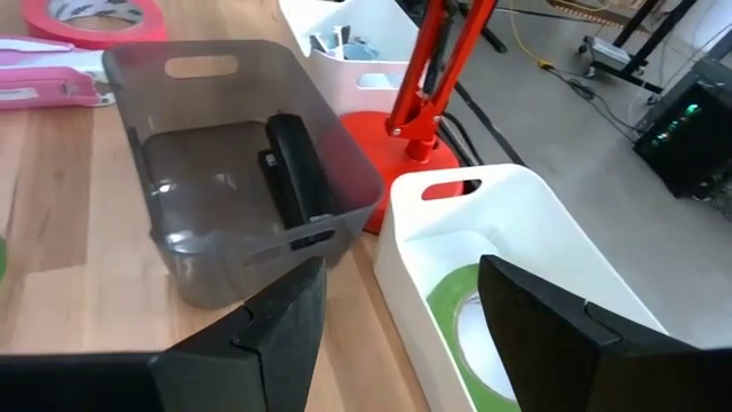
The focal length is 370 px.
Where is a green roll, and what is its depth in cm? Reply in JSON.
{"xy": [453, 293], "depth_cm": 26.7}
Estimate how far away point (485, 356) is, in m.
0.265
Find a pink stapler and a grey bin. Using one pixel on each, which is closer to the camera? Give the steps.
Pink stapler: pixel (52, 72), depth ≈ 29.4 cm
Grey bin: pixel (195, 118), depth ≈ 33.3 cm
Comparison: 29.4 < 33.3
Closer to the camera: pink stapler
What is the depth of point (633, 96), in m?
3.055
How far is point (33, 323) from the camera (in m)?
0.214
